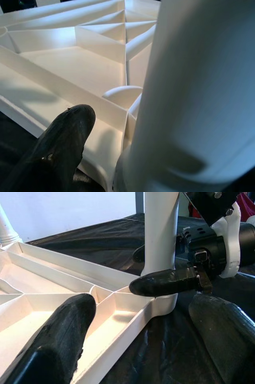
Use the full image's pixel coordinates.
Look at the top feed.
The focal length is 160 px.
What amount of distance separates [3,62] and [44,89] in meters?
0.077

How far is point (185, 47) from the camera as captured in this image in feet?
0.159

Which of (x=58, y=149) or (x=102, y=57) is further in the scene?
(x=102, y=57)

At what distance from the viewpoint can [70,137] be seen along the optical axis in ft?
0.225

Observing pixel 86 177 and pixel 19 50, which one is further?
pixel 19 50

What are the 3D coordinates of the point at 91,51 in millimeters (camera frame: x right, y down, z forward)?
(-57, -63, 251)

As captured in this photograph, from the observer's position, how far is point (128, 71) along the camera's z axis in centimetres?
20.8

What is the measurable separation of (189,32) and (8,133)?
0.529 feet

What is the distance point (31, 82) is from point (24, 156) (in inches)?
6.07

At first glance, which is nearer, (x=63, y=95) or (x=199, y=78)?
(x=199, y=78)

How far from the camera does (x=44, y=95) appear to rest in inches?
6.72

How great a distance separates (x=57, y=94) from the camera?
0.170 metres

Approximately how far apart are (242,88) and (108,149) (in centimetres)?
9.8

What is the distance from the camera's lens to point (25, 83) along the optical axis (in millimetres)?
184

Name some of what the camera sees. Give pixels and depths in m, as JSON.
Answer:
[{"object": "leg", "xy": [199, 99], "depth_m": 0.052}]

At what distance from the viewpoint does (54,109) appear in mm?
155

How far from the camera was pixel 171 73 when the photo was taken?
5.0 cm

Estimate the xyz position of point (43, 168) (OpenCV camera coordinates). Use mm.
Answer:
(-28, 26, 54)
